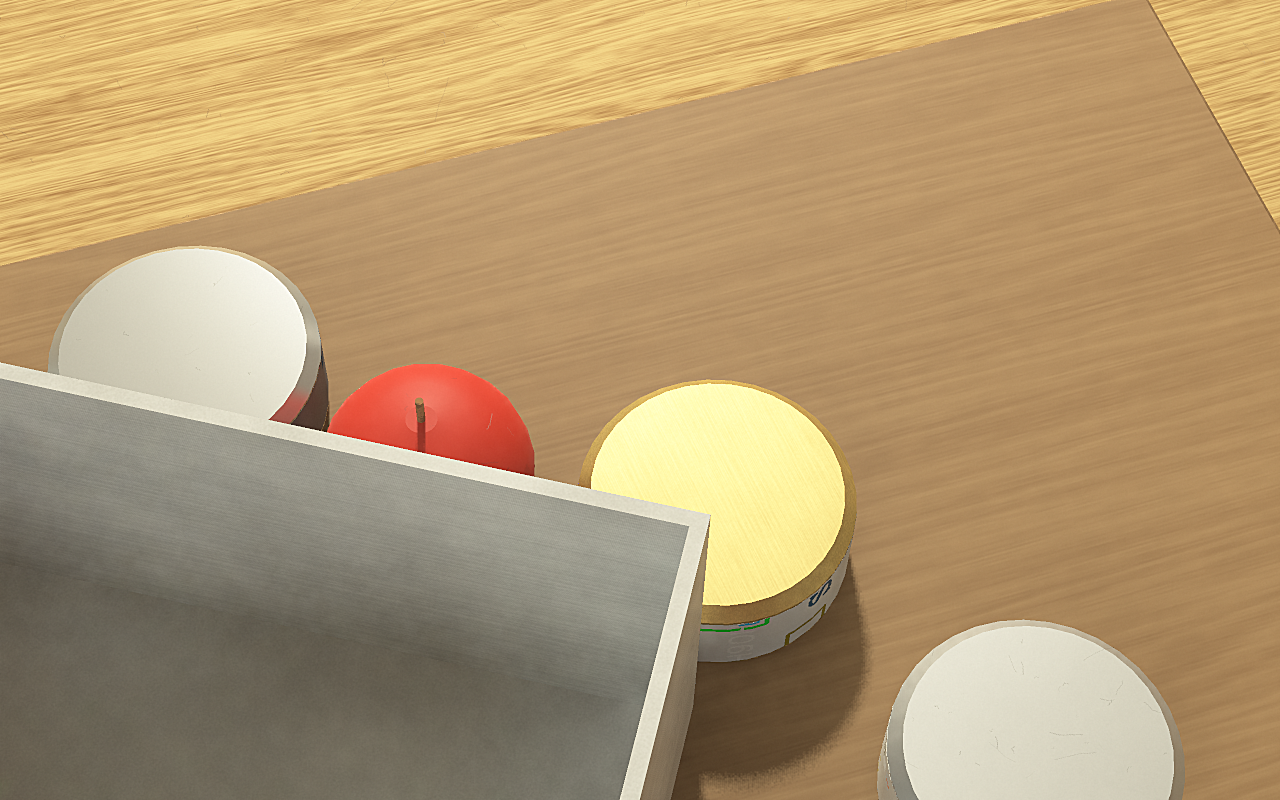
Operator: 10 inches — is the can at (750, 497) closer than that to the camera? True or false?
Robot: false
Operator: Which is at a greater distance from the camera, the spot at pixel (338, 504) or the spot at pixel (690, 316)?
Robot: spot at pixel (690, 316)
Operator: Measure how far the can at (750, 497) and the spot at pixel (380, 526) are from each other. Answer in inches. Roughly is fine. Leave out the unit.
Robot: 5
